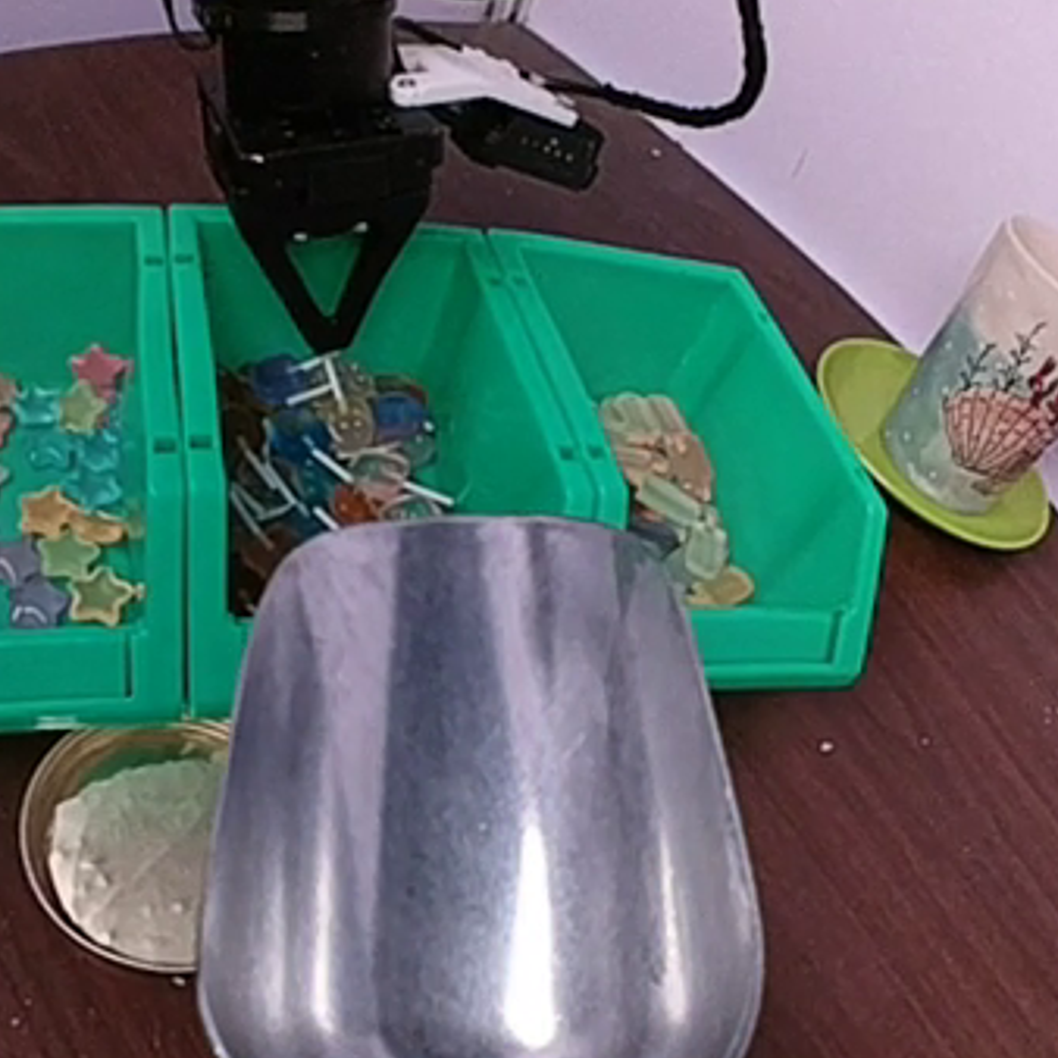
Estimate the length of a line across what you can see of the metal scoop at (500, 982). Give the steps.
True size ~ 5.7 cm
Edge pixels: (201, 982), (759, 982)
Size in pixels = 759 - 201 = 558 px
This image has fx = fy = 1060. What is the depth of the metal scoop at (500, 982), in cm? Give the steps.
Distance = focal length * true size / size in pixels = 1060 * 5.7 / 558 = 10.8 cm
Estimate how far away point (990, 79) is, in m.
0.49
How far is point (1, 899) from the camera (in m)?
0.28
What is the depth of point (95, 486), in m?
0.35
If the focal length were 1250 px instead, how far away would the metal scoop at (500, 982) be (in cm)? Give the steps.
Distance = focal length * true size / size in pixels = 1250 * 5.7 / 558 = 12.8 cm
